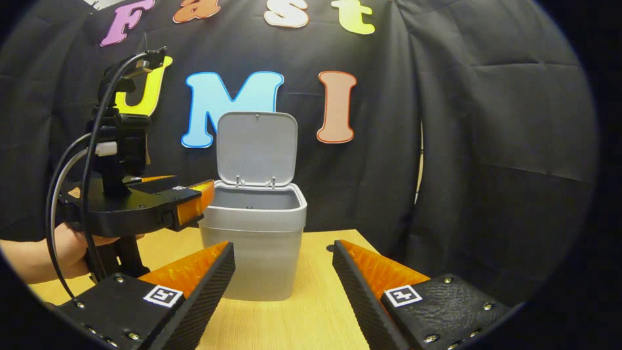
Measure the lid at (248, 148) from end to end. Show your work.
True size ≈ 18.8 cm
Edges: (216, 147), (296, 150)
Size in the image = sqrt((296 - 216)^2 + (150 - 147)^2) = 80 px
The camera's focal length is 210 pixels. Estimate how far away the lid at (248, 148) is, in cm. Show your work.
Depth = focal length * true size / size in the image = 210 * 18.8 / 80 = 49.4 cm
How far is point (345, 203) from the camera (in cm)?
78.6
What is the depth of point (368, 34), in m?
0.698
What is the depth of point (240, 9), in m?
0.636
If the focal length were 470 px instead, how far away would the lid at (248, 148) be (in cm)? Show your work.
Depth = focal length * true size / size in the image = 470 * 18.8 / 80 = 110.5 cm
